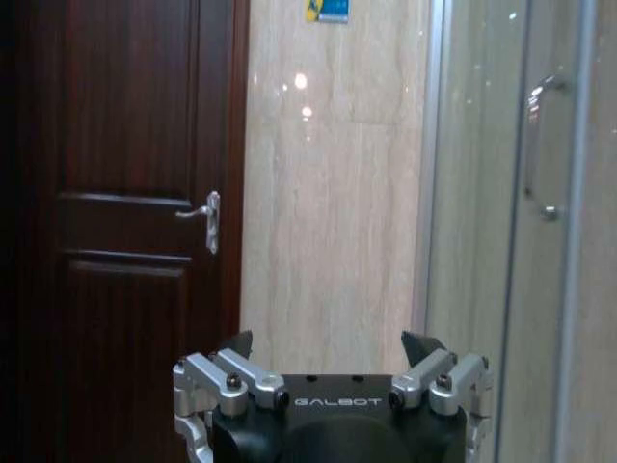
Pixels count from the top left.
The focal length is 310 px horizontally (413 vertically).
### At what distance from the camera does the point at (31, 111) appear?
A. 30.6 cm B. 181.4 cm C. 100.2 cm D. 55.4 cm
C

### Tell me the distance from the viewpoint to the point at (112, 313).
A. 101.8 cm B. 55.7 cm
A

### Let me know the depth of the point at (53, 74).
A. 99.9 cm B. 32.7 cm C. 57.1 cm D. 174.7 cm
A

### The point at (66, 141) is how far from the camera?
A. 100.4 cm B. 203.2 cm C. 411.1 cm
A

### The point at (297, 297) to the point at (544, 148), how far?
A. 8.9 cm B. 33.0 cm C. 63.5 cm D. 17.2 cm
C

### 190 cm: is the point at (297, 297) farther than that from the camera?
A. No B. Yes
A

